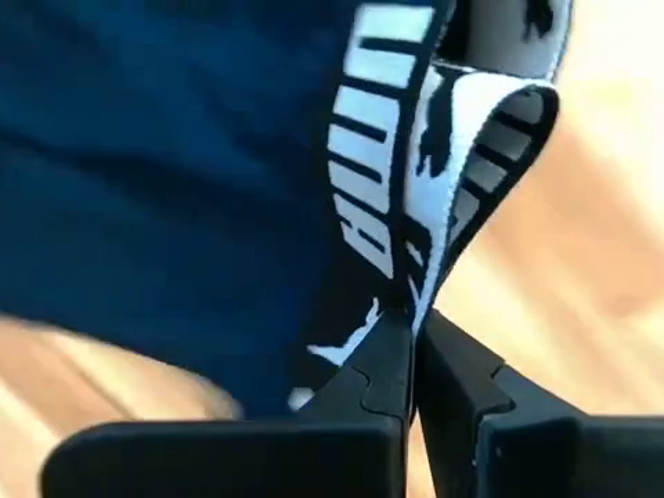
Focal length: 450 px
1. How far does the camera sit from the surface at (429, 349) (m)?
0.083
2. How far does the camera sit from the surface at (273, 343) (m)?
0.216
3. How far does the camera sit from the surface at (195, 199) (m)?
0.208
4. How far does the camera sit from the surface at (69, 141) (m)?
0.210
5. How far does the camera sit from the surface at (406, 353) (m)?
0.078
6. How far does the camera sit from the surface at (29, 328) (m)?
0.238
